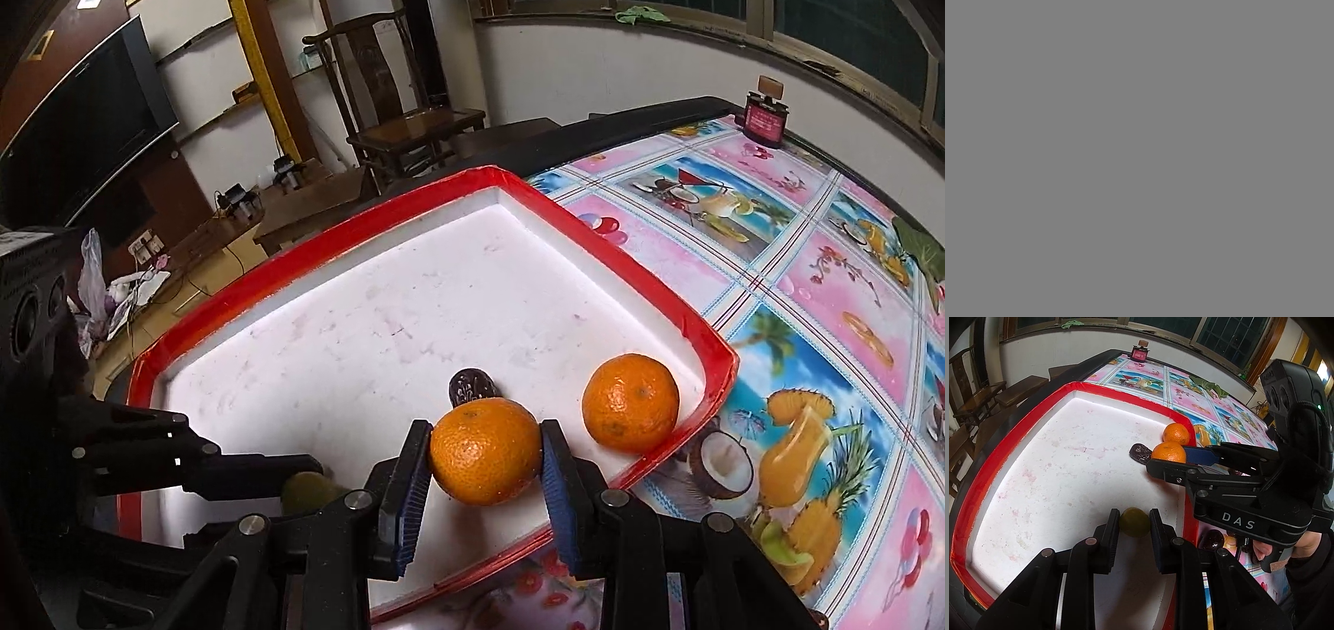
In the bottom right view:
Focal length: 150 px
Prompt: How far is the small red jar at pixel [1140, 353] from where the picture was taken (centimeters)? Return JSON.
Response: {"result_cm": 39.4}

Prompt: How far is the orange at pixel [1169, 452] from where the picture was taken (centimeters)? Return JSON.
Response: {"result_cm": 13.9}

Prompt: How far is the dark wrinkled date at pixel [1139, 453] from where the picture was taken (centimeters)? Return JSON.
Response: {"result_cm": 15.8}

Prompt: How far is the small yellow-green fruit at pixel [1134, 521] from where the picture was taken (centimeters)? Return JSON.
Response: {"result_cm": 11.0}

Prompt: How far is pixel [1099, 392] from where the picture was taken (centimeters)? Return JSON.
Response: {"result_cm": 20.2}

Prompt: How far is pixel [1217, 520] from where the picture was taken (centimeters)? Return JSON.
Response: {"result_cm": 7.0}

